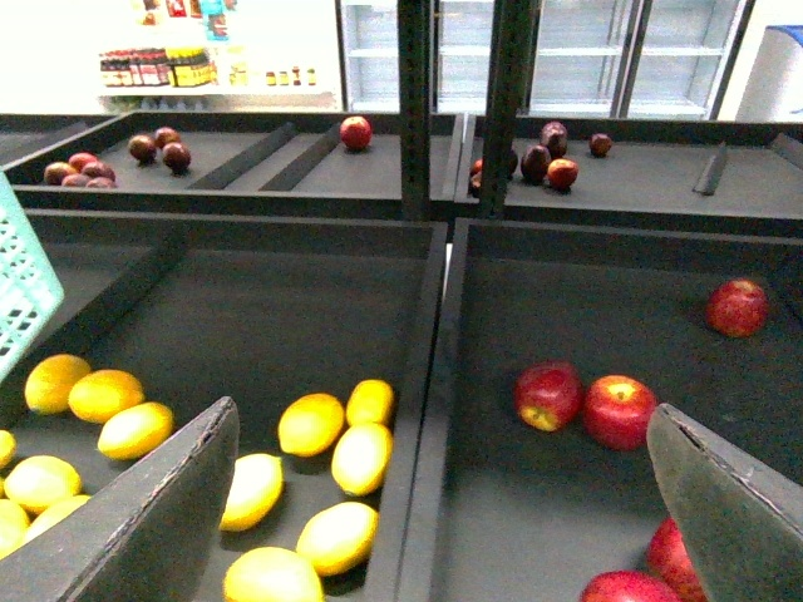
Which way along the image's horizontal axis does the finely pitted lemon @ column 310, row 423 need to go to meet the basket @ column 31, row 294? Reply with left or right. left
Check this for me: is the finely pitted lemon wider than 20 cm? no
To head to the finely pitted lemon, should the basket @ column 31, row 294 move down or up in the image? down
